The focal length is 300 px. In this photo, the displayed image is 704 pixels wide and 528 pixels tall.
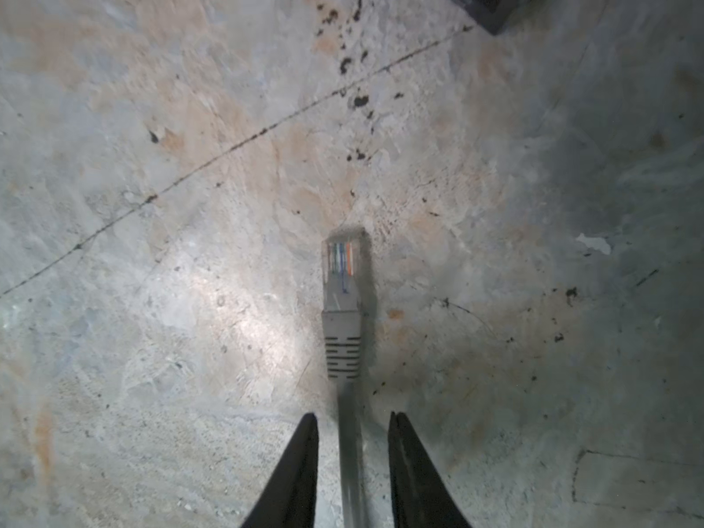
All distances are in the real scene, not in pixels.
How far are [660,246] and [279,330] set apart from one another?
126 millimetres

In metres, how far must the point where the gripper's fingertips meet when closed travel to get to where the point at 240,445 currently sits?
0.05

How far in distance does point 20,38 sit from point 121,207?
60mm

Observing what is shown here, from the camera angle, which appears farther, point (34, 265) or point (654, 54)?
point (34, 265)

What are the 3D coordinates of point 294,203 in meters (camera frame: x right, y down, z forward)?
(-0.019, -0.019, 0.099)

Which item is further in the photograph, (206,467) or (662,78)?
(206,467)

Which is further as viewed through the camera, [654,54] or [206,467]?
[206,467]

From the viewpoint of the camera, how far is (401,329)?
4.02 inches

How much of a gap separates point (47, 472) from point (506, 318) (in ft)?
0.60

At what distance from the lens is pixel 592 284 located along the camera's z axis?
96 mm

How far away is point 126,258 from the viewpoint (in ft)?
0.35

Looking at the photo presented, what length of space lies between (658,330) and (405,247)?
0.279ft

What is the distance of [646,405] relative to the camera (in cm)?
10.0

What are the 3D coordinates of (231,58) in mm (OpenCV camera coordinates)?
(-39, -62, 94)

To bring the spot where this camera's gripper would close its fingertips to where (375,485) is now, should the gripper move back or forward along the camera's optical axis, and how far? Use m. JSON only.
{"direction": "back", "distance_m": 0.030}

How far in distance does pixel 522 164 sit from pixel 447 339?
0.06 meters

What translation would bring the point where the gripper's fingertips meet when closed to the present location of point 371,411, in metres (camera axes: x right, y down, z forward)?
(0.008, 0.000, 0.012)

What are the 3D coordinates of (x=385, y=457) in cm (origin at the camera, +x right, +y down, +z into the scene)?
(1.2, 6.5, 10.7)

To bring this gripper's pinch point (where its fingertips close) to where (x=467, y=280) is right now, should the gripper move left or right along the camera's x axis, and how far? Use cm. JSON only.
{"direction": "right", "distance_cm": 3.9}

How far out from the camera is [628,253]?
94mm

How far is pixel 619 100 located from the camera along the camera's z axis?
88 mm

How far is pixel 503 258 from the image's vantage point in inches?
3.81

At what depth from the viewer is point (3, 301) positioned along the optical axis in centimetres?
11.1

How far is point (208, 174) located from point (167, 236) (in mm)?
25

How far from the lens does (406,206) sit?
0.10 metres
